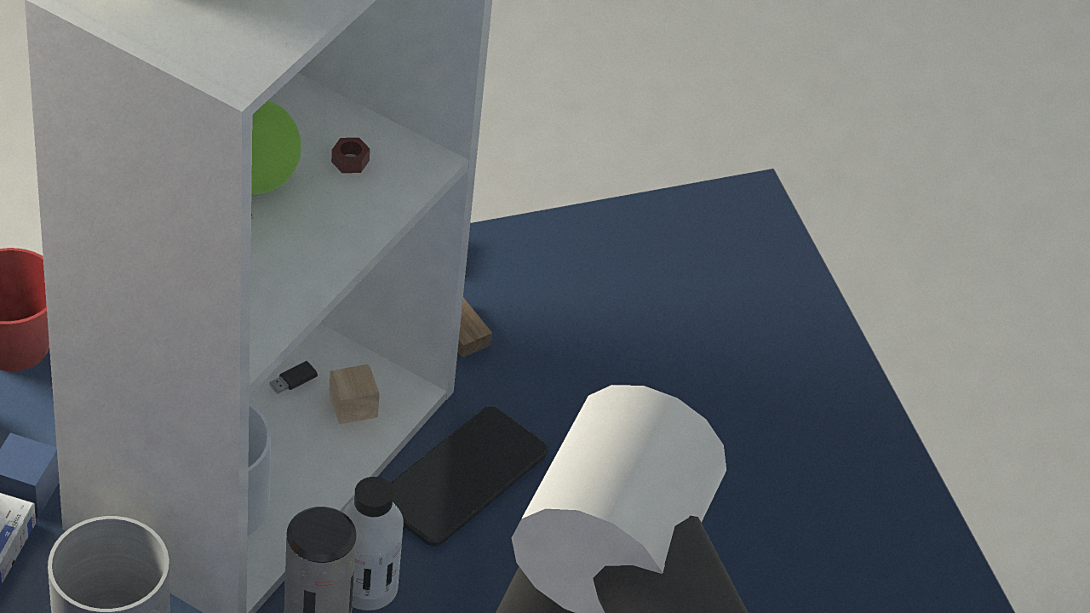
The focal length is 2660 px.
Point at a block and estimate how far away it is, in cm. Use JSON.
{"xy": [28, 471], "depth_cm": 214.6}
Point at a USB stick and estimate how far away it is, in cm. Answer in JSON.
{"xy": [294, 377], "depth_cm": 226.8}
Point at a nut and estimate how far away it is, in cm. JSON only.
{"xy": [353, 149], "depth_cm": 206.7}
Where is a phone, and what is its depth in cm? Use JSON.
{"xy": [465, 474], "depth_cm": 222.8}
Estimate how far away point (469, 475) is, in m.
2.228
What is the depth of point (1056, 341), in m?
3.295
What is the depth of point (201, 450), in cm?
196.9
